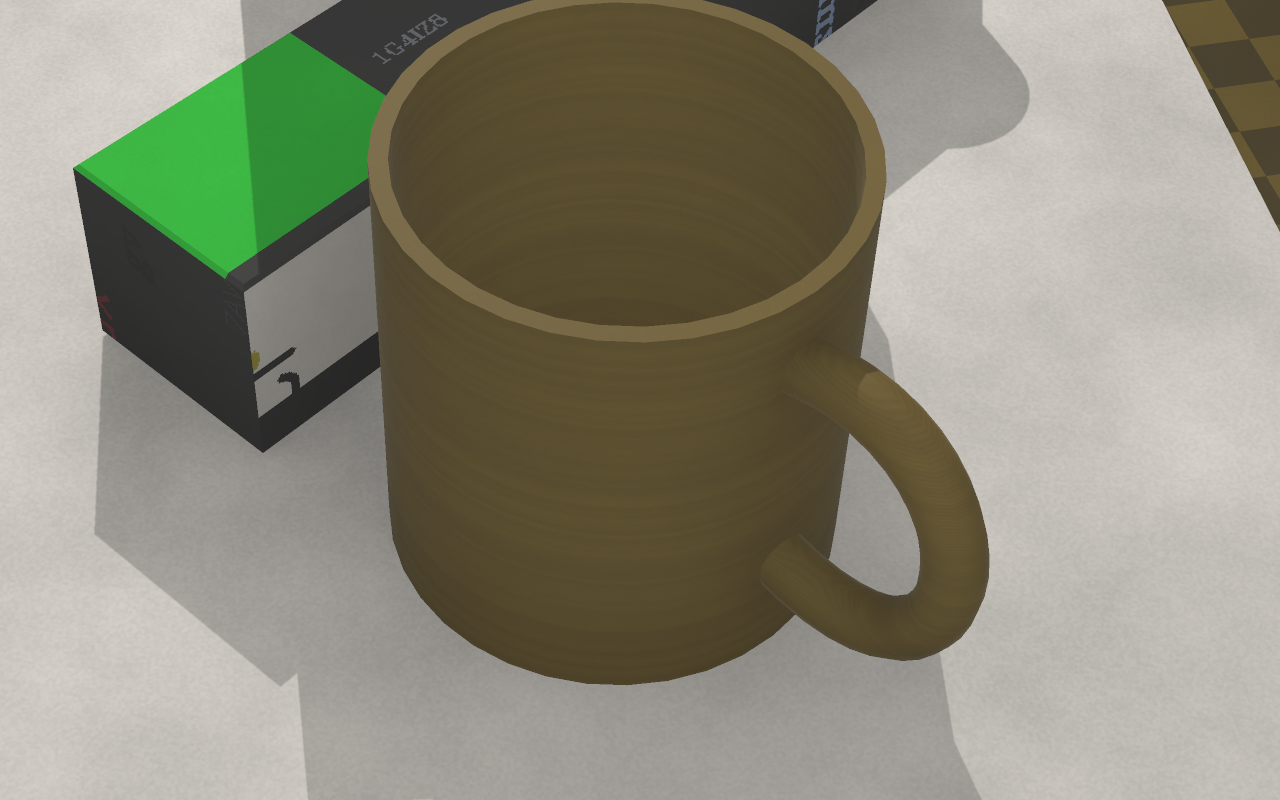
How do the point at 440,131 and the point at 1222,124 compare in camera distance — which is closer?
the point at 440,131

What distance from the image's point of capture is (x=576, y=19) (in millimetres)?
391

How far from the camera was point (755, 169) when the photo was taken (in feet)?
1.330

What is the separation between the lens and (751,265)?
42.1 centimetres

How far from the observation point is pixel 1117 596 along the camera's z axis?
1.363 feet

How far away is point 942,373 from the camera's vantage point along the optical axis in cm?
44.8

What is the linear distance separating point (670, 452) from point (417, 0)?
12.9 cm

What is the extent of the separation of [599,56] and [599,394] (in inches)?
2.87

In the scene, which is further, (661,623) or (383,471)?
(383,471)

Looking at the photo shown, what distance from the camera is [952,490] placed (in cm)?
34.6

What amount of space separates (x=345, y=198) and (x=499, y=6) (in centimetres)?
5.7

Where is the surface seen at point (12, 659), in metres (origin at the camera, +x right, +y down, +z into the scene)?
(-0.101, 0.042, 0.399)

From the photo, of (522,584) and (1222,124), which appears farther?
(1222,124)

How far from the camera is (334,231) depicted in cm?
41.0

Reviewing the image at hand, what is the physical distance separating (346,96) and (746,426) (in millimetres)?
113

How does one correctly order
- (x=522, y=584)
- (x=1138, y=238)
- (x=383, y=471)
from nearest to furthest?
(x=522, y=584) < (x=383, y=471) < (x=1138, y=238)

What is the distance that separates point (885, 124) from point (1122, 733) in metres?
0.148

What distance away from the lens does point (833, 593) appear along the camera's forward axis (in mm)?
383

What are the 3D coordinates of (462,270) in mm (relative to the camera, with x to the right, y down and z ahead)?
(-30, -22, 416)

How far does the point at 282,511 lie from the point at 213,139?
0.065 meters

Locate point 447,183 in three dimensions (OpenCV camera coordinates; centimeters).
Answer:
(-3.1, -3.5, 39.9)

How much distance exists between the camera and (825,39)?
51.1cm

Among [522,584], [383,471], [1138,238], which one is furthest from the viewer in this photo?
[1138,238]
